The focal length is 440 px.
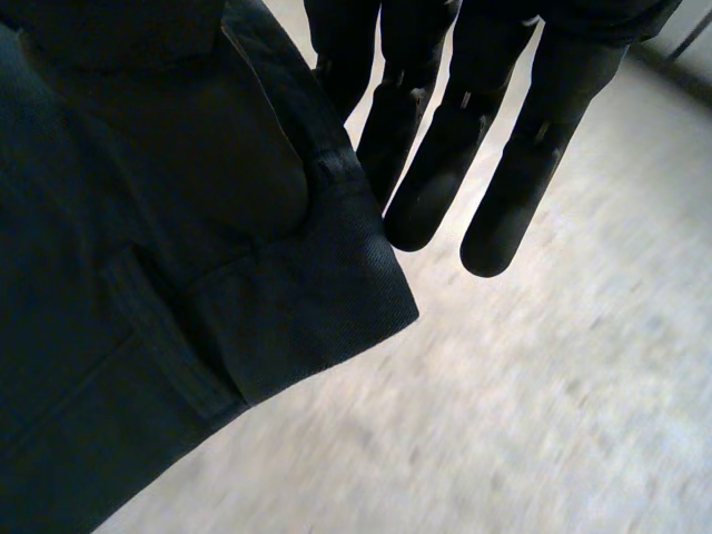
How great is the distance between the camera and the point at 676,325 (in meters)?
0.722

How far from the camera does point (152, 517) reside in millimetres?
450

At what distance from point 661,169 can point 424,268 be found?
65.7 cm

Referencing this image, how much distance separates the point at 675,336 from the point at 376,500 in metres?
0.565

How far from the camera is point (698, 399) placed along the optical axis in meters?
0.654

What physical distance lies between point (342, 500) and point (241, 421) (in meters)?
0.146

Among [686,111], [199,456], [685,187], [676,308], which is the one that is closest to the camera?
[199,456]

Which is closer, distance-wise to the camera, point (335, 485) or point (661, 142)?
point (335, 485)

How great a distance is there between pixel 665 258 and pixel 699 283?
68 millimetres

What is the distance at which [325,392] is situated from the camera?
1.810ft

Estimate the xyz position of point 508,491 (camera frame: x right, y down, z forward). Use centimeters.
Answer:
(19.2, 27.9, 53.2)

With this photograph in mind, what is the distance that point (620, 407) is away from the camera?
0.622 m

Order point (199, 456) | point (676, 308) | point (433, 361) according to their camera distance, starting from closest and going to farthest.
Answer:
point (199, 456), point (433, 361), point (676, 308)

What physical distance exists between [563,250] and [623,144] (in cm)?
39.7

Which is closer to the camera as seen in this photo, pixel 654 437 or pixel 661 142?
pixel 654 437

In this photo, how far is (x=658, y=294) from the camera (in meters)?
0.750

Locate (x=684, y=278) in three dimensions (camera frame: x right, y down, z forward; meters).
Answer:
(0.601, 0.028, 0.784)

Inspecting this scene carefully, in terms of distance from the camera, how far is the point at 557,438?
1.898 feet

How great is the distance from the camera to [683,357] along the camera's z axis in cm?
68.9

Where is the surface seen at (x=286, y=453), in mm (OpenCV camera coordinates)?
(-76, 220, 506)

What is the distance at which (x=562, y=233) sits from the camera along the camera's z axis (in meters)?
0.782

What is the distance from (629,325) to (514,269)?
203 mm

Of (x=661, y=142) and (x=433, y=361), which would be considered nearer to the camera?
(x=433, y=361)
